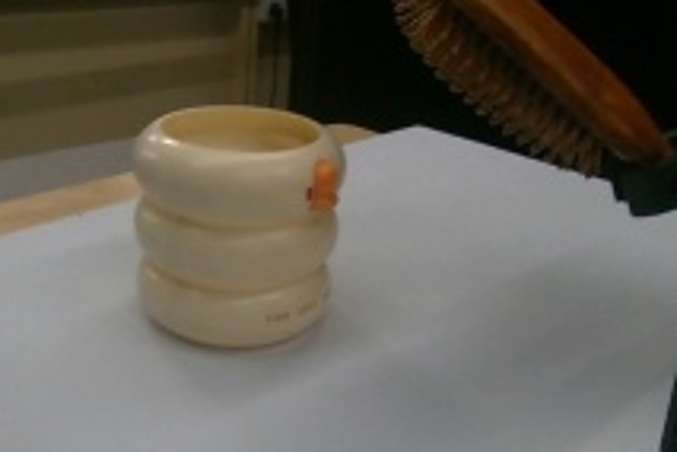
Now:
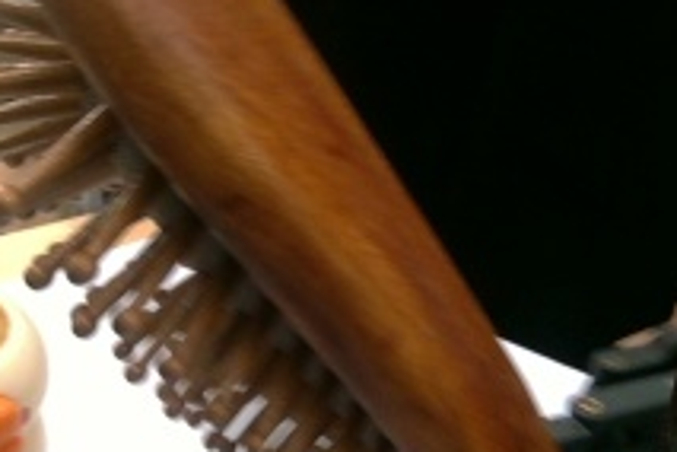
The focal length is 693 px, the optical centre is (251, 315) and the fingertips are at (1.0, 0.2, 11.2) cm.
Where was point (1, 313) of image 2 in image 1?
[308, 127]
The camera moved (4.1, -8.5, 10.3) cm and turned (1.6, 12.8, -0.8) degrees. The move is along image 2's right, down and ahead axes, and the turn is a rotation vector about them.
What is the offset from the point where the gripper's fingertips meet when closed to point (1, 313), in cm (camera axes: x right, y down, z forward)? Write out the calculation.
Same point in image 1: (308, 127)
Lens distortion: small
With the camera's turn undone = (308, 127) rotated by (-1.6, -12.8, 0.8) degrees = (155, 146)
Shift in y = 146 - 313 = -167 px
Pixels from centre = 146 - 315 = -169 px
Depth = (focal length × move down - pixels from centre × move ahead) / shift = (693 × (-8.5) - (-169) × 10.3) / (-167) = (-5890.5 - (-1740.7)) / (-167) = -4149.8 / (-167) = 24.8 cm
Right of the camera = (x - centre x) × depth / focal length = (1 - 251) × 24.8 / 693 = -8.9 cm
Down from the camera = (y - centre y) × depth / focal length = (313 - 315) × 24.8 / 693 = -0.1 cm
Offset = (right, down, depth) - fingertips = (-8.9, -0.1, 24.8) - (1.0, 0.2, 11.2) = (-9.9, -0.3, 13.6) cm
Between the fingers? no
